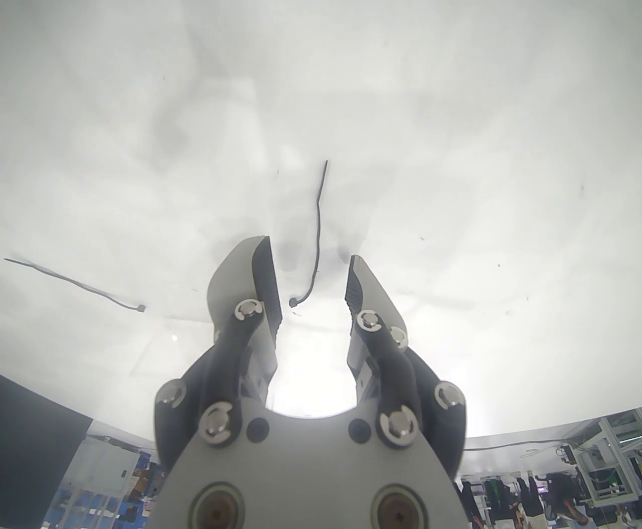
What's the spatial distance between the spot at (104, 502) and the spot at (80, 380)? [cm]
583.3
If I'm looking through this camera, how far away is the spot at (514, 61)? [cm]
7.1
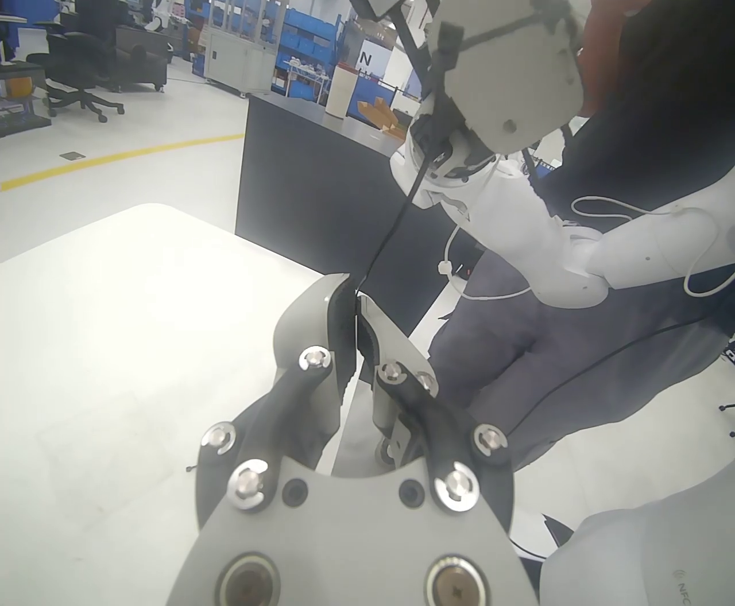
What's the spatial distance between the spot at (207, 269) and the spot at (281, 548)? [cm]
56.6
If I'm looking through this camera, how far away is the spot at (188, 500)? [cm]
27.7
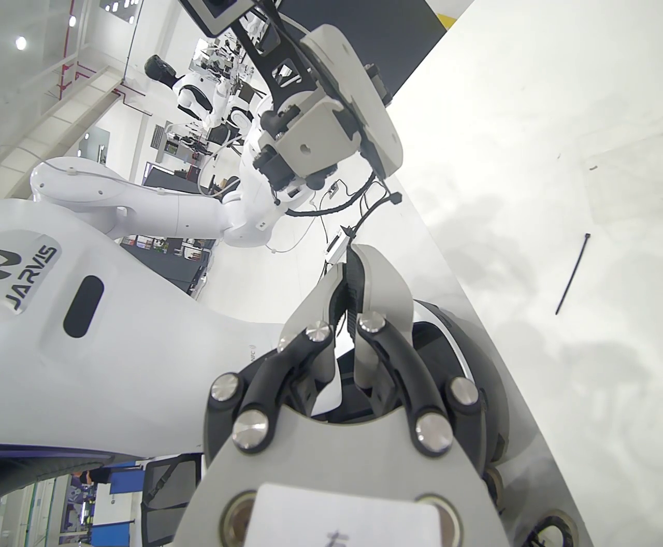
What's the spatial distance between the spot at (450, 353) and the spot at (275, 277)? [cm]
181.2
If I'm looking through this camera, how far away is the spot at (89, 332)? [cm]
22.5
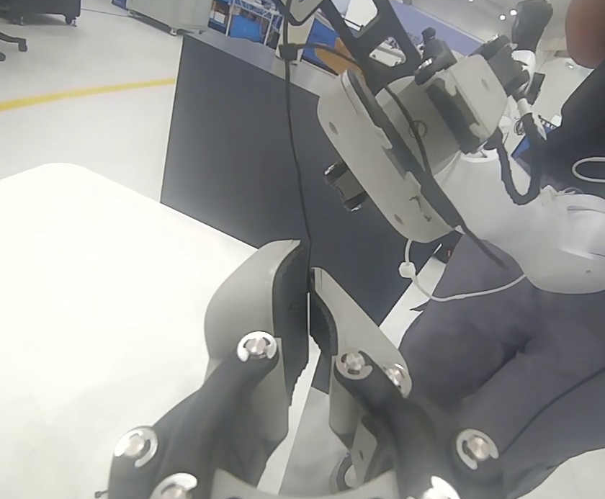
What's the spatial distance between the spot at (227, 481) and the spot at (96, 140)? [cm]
247.0
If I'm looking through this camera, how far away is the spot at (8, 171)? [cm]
158.8
